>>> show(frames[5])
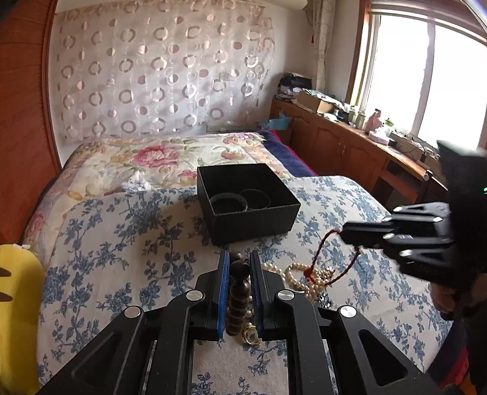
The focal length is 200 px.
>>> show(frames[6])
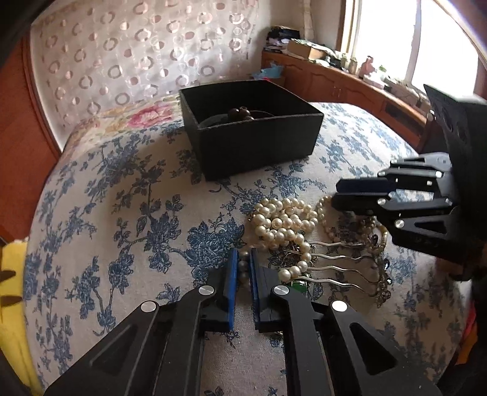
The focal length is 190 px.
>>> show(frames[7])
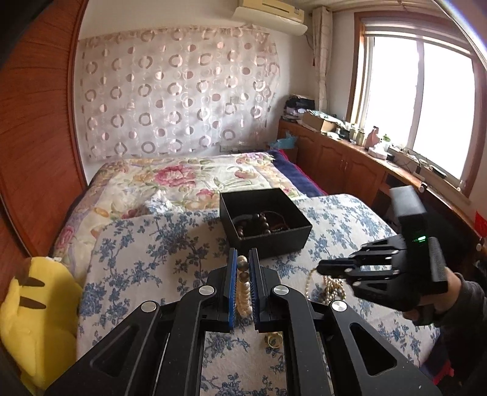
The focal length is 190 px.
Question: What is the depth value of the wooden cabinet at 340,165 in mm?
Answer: roughly 1474 millimetres

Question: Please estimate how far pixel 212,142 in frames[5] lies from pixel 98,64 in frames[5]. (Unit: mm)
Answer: roughly 1457 millimetres

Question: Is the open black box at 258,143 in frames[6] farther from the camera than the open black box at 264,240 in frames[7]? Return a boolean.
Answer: false

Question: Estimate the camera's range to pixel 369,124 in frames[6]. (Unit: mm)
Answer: roughly 299 millimetres

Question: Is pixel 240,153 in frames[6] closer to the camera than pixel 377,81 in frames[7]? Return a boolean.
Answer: true

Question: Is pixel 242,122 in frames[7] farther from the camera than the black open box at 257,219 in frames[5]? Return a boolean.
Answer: true

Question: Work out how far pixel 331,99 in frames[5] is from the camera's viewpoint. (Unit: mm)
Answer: roughly 1630 millimetres

